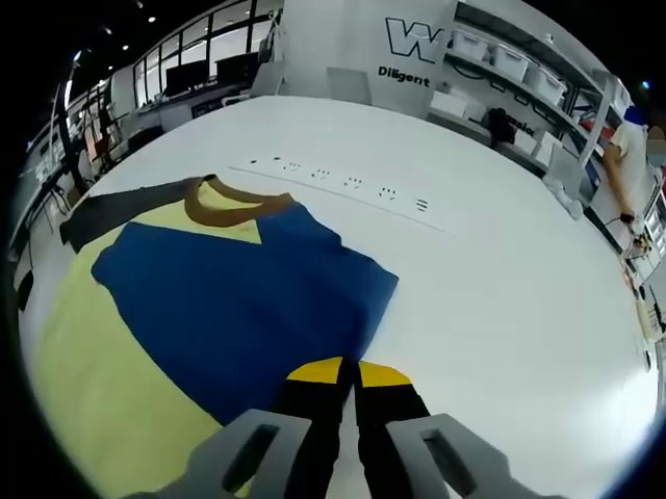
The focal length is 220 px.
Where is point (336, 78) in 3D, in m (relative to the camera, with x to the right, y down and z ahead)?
(-0.064, -1.369, 1.225)

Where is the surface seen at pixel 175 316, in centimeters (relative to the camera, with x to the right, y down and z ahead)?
(-11.4, 3.7, 11.1)

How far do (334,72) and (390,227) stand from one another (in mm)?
1703

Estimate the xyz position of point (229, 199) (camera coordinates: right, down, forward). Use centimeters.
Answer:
(-11.9, -6.4, 19.8)

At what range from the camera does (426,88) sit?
158.3 centimetres

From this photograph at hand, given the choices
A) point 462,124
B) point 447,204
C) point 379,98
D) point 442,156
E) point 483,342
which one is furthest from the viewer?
point 379,98

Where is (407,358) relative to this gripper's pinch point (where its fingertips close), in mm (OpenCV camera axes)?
(29, 7, 1)

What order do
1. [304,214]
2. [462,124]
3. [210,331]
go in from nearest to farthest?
[210,331]
[304,214]
[462,124]

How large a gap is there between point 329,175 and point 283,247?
139 mm

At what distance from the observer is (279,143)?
0.316 metres

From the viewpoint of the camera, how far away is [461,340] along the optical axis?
13.9 cm

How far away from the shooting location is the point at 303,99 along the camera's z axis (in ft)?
2.102

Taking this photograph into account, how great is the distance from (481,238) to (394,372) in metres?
0.201

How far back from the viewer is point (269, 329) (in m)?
0.120

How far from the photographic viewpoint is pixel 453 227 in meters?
0.223

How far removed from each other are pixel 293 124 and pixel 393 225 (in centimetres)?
35.5

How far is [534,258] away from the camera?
216 millimetres

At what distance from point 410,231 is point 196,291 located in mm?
192

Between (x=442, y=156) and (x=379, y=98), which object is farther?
(x=379, y=98)

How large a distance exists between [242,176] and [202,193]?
2.40 inches

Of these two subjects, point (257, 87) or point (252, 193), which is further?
point (257, 87)

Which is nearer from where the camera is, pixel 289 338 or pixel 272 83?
pixel 289 338

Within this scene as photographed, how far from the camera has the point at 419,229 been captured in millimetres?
211

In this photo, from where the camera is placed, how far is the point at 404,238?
0.199 m

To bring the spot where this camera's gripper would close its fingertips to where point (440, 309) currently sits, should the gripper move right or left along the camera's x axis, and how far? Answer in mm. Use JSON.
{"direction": "right", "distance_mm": 62}

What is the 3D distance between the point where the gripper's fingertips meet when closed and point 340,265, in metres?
0.060

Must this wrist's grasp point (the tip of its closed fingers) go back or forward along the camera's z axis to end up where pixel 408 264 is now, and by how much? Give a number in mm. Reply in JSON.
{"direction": "forward", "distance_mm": 51}
